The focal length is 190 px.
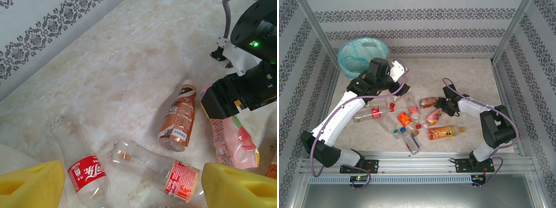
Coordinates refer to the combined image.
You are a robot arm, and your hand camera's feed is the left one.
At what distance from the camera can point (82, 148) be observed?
402mm

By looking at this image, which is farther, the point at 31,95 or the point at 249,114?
the point at 31,95

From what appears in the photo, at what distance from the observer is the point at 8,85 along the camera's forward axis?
1.615 ft

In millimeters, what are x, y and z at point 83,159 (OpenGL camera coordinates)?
(-102, -103, -342)

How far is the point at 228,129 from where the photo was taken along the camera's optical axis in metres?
0.33

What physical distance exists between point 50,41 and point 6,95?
0.20 meters

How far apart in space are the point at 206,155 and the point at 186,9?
442mm

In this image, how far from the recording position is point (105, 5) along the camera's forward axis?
605mm

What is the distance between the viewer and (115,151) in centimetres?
39.2

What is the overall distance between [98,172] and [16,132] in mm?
260

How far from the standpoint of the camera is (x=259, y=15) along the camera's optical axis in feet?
0.70

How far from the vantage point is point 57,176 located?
0.09 m

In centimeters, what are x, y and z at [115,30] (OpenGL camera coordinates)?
(-7.1, 22.8, -56.8)

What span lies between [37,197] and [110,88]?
1.361 ft

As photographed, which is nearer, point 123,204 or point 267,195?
point 267,195

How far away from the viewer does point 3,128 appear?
0.45m

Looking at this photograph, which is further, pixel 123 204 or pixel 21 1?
pixel 21 1
